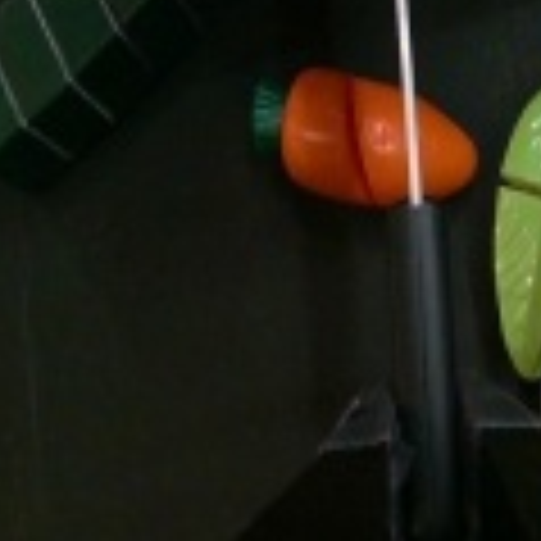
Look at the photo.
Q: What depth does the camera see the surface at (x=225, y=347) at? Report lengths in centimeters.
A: ~27.5 centimeters
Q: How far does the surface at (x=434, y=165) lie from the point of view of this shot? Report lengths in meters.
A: ~0.237 meters
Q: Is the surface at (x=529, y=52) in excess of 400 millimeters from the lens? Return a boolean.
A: false
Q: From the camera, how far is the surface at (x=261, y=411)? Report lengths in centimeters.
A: ~26.7 centimeters
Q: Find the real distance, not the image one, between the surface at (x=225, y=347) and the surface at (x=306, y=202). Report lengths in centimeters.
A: ~5.1 centimeters
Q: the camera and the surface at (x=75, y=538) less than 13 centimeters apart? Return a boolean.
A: false
